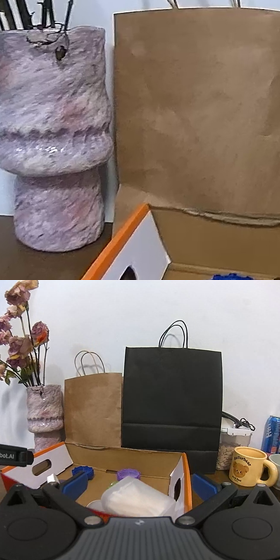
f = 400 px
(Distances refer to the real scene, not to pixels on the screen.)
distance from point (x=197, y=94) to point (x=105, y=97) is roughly 9.8 cm
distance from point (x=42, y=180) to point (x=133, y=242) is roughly 13.7 cm
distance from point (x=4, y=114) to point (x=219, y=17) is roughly 24.3 cm
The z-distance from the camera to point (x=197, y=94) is 42.0 cm.
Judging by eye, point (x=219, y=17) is 40.6 cm from the camera.
